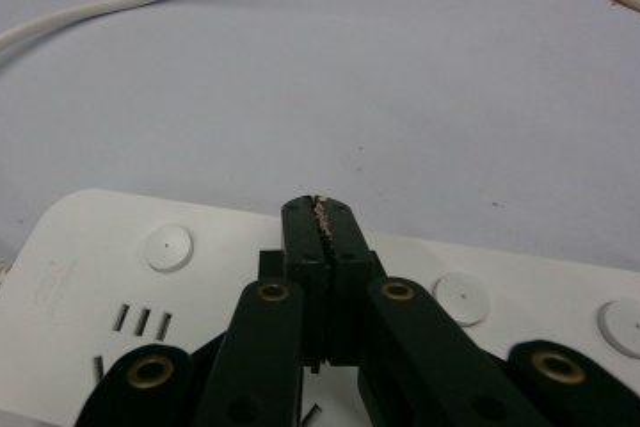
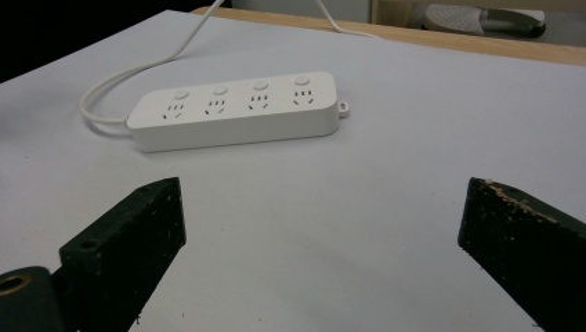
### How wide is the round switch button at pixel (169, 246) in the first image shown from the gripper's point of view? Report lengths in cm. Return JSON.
{"result_cm": 1.5}

